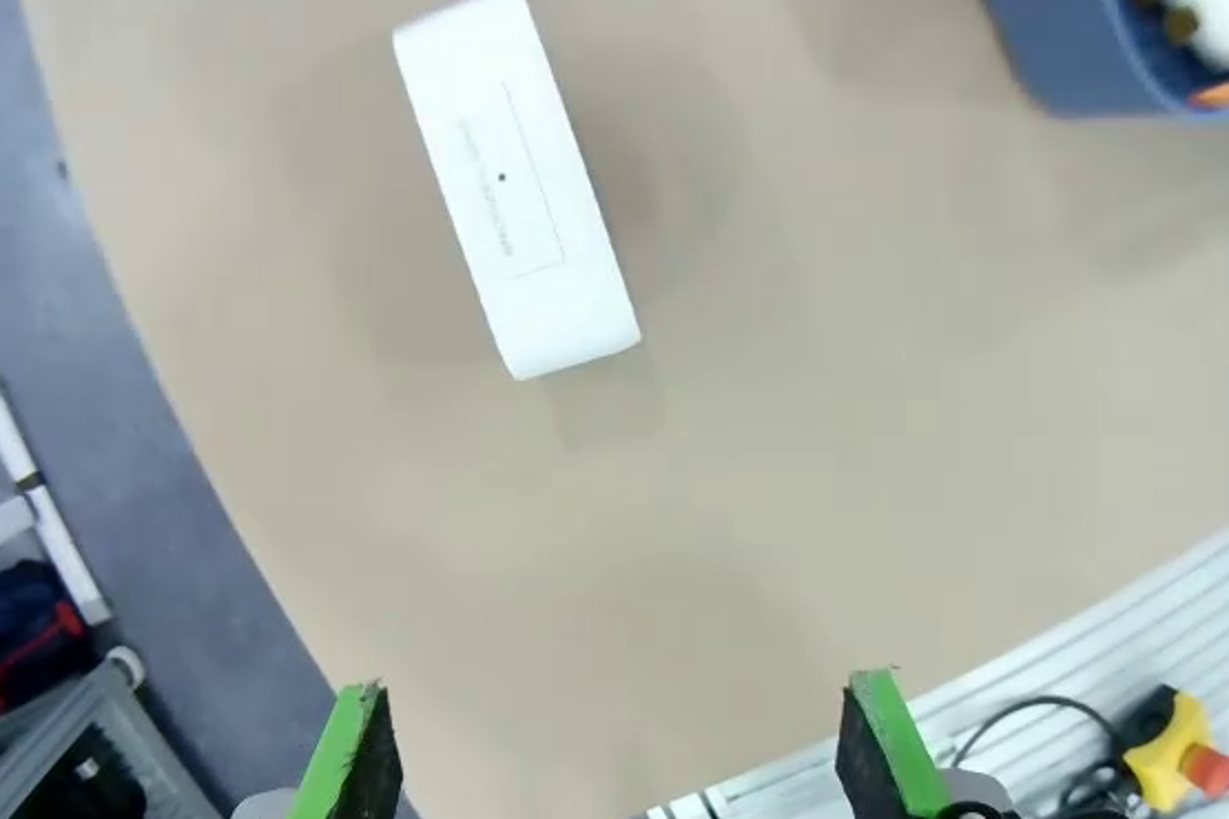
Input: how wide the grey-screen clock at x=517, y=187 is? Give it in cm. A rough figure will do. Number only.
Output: 5
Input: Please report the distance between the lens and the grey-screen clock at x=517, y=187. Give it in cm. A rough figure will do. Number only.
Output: 25
